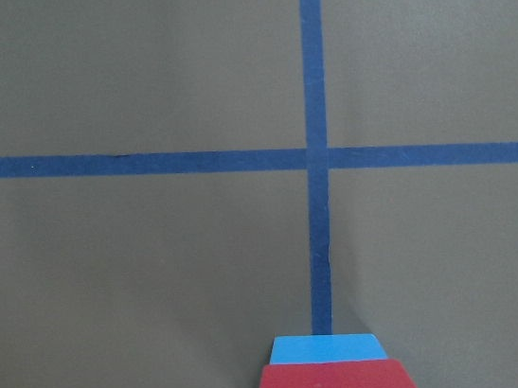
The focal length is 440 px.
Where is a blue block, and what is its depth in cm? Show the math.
Position in the image: (335, 347)
Edge pixels: (272, 350), (381, 346)
Span in the image = √((381 - 272)² + (350 - 346)²) = 109 px
Actual span ≈ 4.8 cm
Depth = focal length · actual span / span in the image = 440 · 4.8 / 109 = 19.4 cm
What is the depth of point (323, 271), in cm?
21.3
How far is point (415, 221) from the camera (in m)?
0.213
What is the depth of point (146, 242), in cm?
21.3
